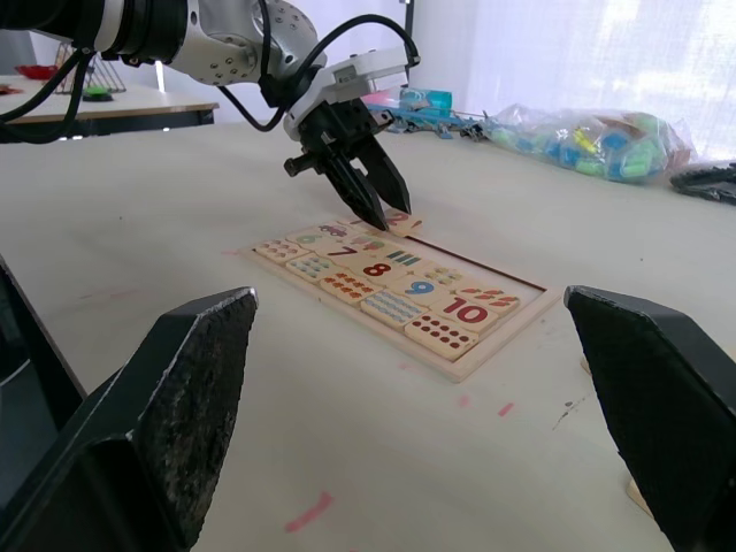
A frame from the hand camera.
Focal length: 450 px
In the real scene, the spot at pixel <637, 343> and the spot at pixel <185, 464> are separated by 7.5 centimeters, point to point.
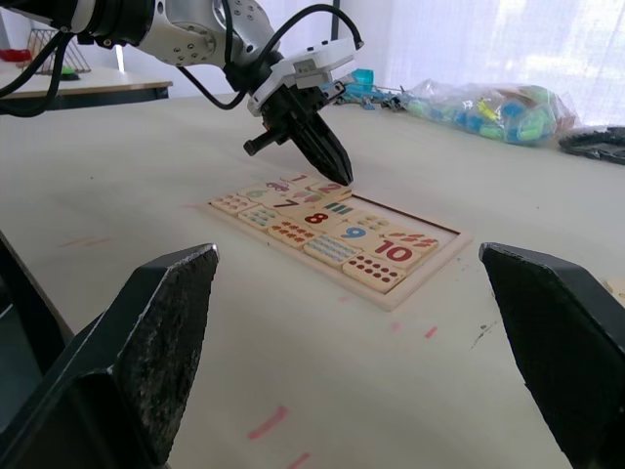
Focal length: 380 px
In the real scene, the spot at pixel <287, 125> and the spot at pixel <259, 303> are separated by 20.0 centimeters, point to point.
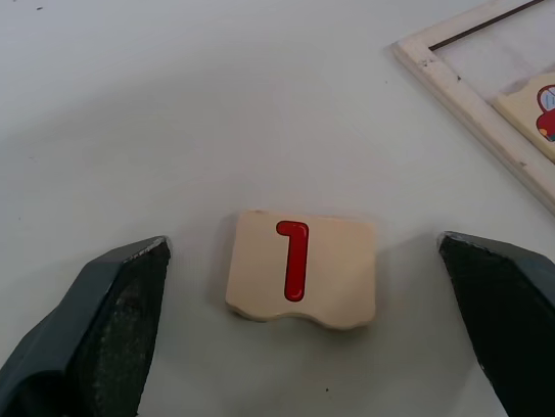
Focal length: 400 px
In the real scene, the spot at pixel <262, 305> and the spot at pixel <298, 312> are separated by 0.9 centimeters, point to point.
